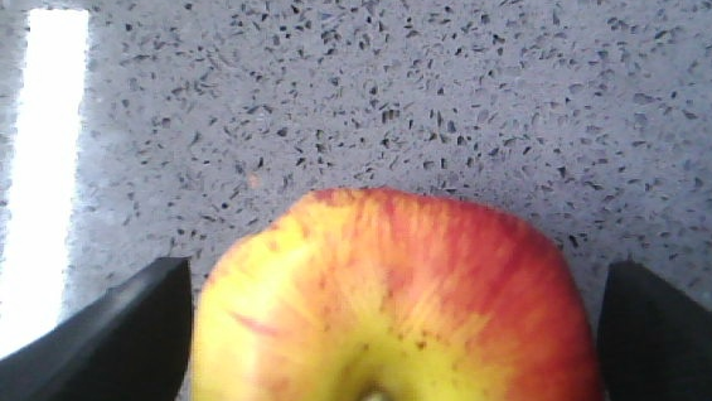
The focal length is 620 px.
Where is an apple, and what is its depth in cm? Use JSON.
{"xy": [391, 331], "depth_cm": 8.8}
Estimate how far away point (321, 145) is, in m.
0.156
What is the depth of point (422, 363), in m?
0.088
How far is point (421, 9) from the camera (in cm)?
16.0
